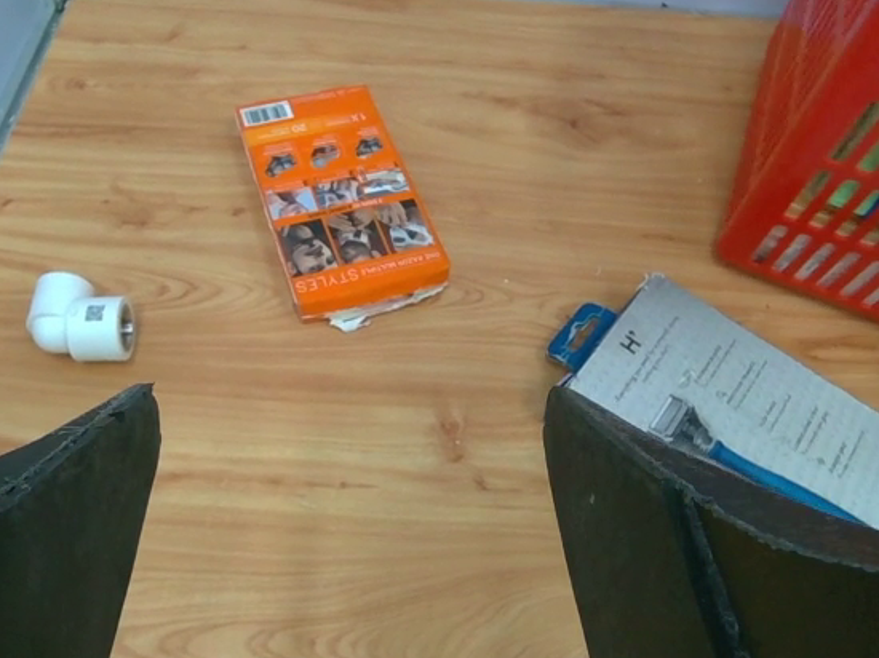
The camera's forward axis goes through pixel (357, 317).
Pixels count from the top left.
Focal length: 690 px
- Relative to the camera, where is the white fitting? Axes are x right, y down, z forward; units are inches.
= (-6.1, 0.2, 15.1)
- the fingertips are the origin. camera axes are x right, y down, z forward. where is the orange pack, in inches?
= (0.2, -2.3, 11.1)
